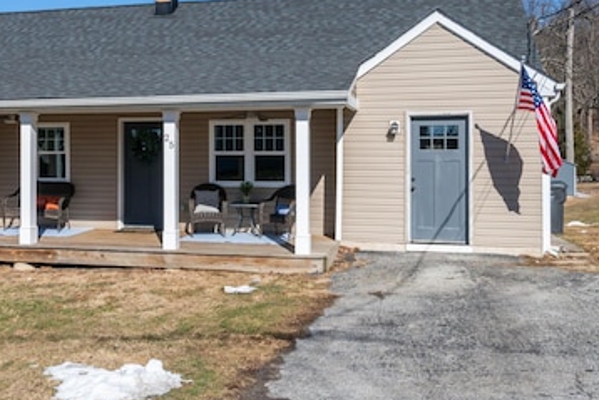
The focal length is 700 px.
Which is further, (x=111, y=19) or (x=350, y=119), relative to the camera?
(x=111, y=19)

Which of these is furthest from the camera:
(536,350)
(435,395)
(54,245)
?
(54,245)

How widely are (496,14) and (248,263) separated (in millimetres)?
6678

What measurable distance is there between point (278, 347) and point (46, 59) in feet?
29.1

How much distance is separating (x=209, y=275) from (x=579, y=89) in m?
37.4

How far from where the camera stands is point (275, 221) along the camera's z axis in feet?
37.9

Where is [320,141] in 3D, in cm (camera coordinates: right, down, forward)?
(34, -99, 1190)

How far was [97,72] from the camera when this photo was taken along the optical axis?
11581 mm

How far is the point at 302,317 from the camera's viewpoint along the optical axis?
24.7 ft

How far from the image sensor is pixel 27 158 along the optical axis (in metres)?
10.6

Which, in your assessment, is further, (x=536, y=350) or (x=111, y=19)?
(x=111, y=19)

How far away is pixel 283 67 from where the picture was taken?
1106 cm

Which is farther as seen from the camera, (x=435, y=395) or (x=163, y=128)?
(x=163, y=128)

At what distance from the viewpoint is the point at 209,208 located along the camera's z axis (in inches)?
458

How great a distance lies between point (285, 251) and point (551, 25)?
2535cm

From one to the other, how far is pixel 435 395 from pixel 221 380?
62.6 inches

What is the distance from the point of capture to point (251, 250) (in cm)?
1018

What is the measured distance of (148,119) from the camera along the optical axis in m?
12.3

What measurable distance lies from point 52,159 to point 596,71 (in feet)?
118

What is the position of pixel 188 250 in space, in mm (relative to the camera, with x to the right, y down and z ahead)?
(-1632, 734, 10174)

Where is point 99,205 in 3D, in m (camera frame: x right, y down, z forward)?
(-3.68, 0.10, 12.61)

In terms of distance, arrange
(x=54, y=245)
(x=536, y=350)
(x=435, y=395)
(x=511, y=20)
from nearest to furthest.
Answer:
(x=435, y=395) → (x=536, y=350) → (x=54, y=245) → (x=511, y=20)

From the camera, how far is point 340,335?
6837mm
